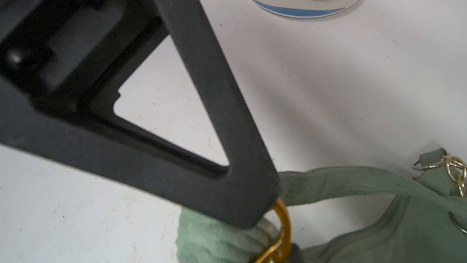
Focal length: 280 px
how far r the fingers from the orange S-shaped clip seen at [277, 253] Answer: around 16 mm
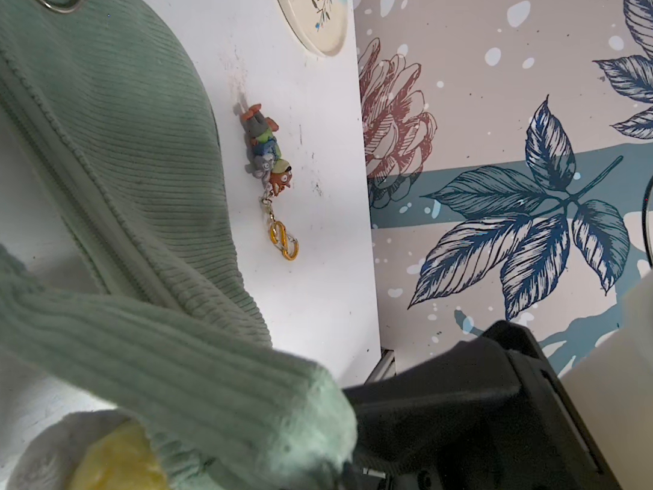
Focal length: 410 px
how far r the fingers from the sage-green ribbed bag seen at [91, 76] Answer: around 219 mm
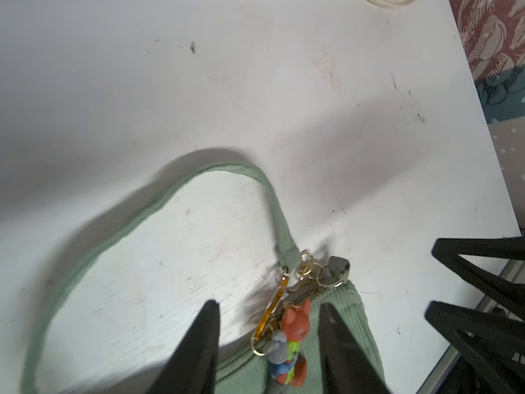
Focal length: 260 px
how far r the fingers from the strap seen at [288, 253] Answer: around 149 mm
